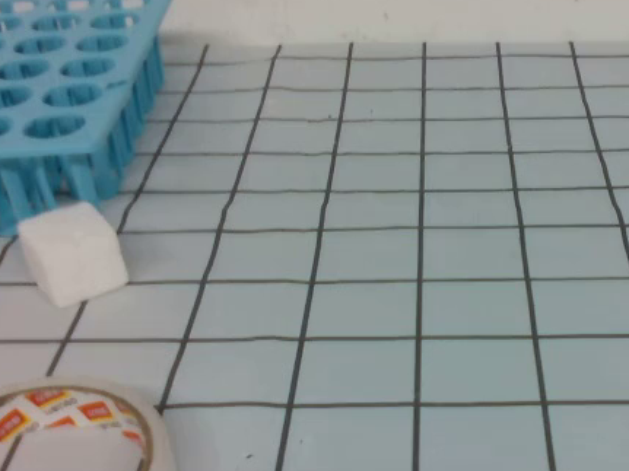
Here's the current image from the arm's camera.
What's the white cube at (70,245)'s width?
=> 3.6 centimeters
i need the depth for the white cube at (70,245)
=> 34.8 centimeters
